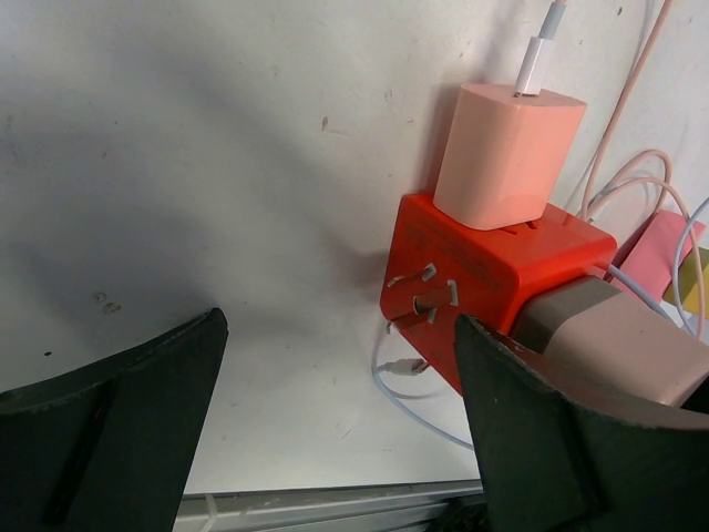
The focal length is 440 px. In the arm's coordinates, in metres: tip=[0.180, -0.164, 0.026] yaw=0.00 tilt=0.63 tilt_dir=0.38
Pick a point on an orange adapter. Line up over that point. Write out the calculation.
Orange adapter: at (449, 270)
Going straight down, the gripper lands at: (304, 284)
Offset right in the picture ≈ 0.041 m
Offset up in the picture ≈ 0.011 m
Picture right, in the arm's axes = (cos(yaw), sin(yaw)) = (cos(0.00), sin(0.00)) = (1.000, 0.000)
Picture up, in the arm's axes = (-sin(yaw), cos(yaw)) = (0.000, 1.000)
Move = offset right · picture right + offset up · picture up = 0.041 · (1.000, 0.000) + 0.011 · (0.000, 1.000) = (0.041, 0.011) m
New position = tip + move = (0.180, -0.164) + (0.041, 0.011) = (0.221, -0.153) m
Length of the move = √(0.041² + 0.011²) = 0.042 m
Lined up to begin with (within 0.02 m)? 0.042 ≥ 0.02, so no
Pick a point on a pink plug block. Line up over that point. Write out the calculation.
Pink plug block: at (648, 263)
Going straight down, the gripper lands at: (304, 284)
Offset right in the picture ≈ 0.255 m
Offset up in the picture ≈ -0.078 m (measured parallel to the ground, though from here the point appears above the landing spot)
Picture right, in the arm's axes = (cos(yaw), sin(yaw)) = (cos(0.00), sin(0.00)) = (1.000, 0.000)
Picture up, in the arm's axes = (-sin(yaw), cos(yaw)) = (0.000, 1.000)
Move = offset right · picture right + offset up · picture up = 0.255 · (1.000, 0.000) + (-0.078) · (0.000, 1.000) = (0.255, -0.078) m
New position = tip + move = (0.180, -0.164) + (0.255, -0.078) = (0.435, -0.242) m
Length of the move = √(0.255² + (-0.078)²) = 0.267 m
Lined up to begin with (within 0.02 m)? 0.267 ≥ 0.02, so no
